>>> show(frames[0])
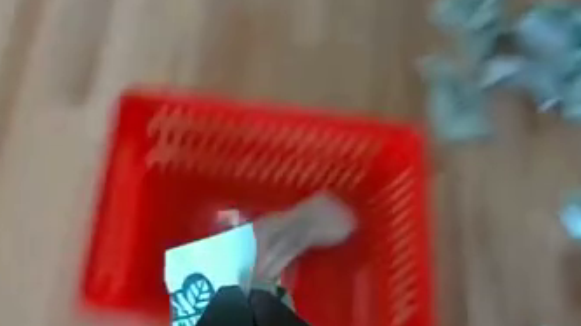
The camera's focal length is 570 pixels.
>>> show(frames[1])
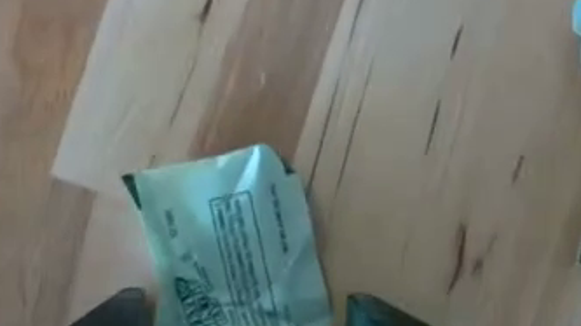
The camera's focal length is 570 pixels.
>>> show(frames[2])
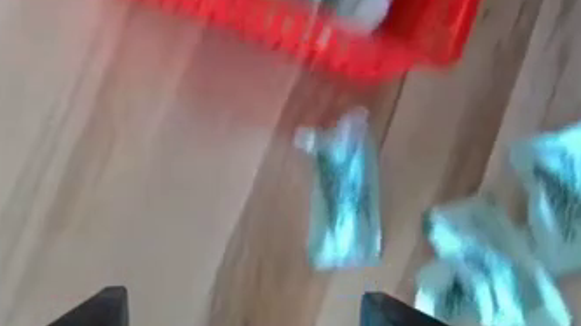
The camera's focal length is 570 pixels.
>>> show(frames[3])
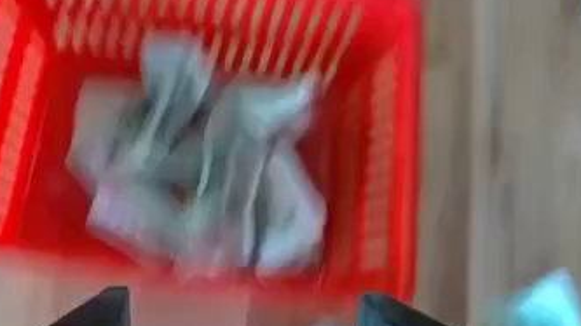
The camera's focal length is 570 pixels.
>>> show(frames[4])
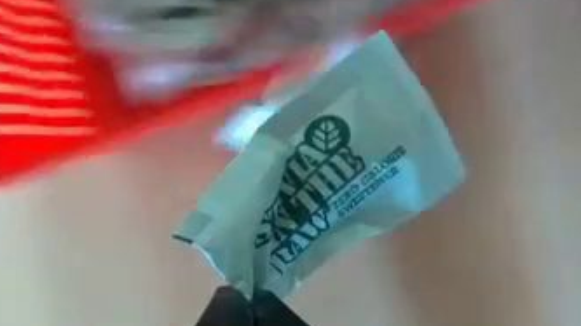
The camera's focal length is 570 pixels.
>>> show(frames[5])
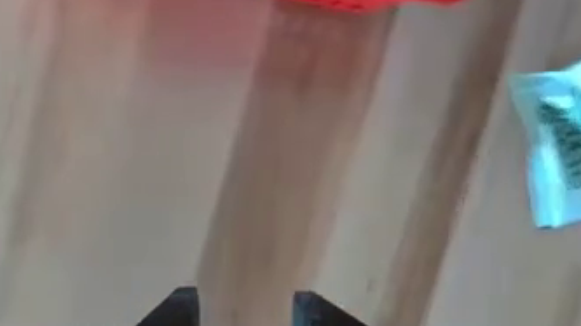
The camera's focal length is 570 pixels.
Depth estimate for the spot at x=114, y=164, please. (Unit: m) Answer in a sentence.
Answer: The camera is separated from the spot at x=114, y=164 by 0.202 meters.
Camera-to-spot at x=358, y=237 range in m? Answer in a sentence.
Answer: The spot at x=358, y=237 appears at a camera distance of 0.218 meters.
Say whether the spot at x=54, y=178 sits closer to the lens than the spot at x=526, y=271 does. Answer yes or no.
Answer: yes
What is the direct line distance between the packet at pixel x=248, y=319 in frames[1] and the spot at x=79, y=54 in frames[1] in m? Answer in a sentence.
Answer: The segment joining the packet at pixel x=248, y=319 in frames[1] and the spot at x=79, y=54 in frames[1] has a length of 0.061 meters.
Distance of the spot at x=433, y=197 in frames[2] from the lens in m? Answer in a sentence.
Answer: The image puts the spot at x=433, y=197 in frames[2] at a depth of 0.248 meters.
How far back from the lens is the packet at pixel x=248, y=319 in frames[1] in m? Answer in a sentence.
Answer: Relative to the camera, the packet at pixel x=248, y=319 in frames[1] sits at a depth of 0.105 meters.
